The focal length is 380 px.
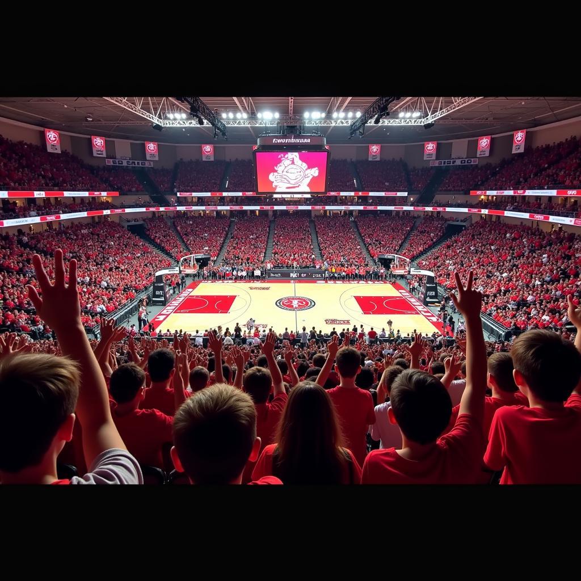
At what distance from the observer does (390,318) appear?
21.8 metres

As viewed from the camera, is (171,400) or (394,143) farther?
(394,143)

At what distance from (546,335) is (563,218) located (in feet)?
80.9

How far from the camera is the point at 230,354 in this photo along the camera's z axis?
8031 mm

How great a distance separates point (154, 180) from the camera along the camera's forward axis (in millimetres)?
41625

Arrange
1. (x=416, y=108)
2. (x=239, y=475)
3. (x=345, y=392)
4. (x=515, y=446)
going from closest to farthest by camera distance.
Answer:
(x=239, y=475), (x=515, y=446), (x=345, y=392), (x=416, y=108)

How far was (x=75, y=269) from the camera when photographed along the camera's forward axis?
2023 mm

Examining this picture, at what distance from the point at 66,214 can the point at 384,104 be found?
23.6m

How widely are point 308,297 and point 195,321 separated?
27.4ft

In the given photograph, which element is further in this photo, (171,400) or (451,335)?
(451,335)

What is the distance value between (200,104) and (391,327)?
1536 centimetres

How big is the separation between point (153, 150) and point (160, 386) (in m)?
38.3

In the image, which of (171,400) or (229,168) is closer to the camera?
(171,400)

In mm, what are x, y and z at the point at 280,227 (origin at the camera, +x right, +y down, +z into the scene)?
(-1137, -6853, 40906)

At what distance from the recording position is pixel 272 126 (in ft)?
113

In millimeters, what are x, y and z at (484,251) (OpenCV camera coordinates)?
(14627, -2968, 28422)

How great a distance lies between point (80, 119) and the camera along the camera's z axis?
2900 centimetres

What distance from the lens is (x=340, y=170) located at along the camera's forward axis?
43625 mm

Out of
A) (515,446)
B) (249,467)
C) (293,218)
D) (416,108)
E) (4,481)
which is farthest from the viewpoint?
(293,218)

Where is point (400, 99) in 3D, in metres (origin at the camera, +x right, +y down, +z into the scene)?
(7.24, -12.52, 24.77)

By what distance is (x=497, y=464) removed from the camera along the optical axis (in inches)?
84.7

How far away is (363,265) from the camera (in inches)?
1283

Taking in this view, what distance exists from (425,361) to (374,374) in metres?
3.33
